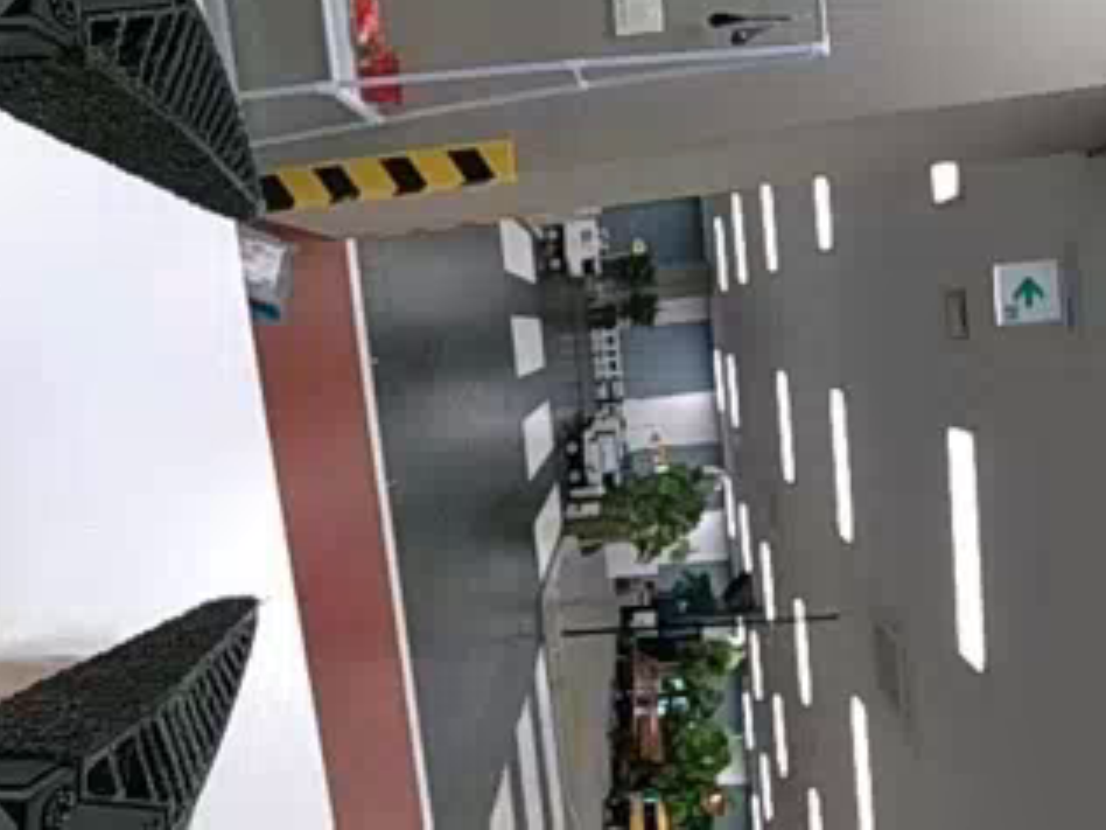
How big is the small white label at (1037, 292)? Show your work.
Physical size ≈ 23.5 cm
Opposite edges: (995, 292), (1062, 292)
Apparent size = 1062 - 995 = 67 px
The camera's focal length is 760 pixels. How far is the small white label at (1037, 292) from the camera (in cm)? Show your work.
Distance from the camera = focal length × physical size / apparent size = 760 × 23.5 / 67 = 266.6 cm
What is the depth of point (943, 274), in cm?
396.3
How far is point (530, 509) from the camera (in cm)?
657.6
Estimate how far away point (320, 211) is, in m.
2.34
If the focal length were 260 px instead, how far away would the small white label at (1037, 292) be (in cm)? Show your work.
Distance from the camera = focal length × physical size / apparent size = 260 × 23.5 / 67 = 91.2 cm
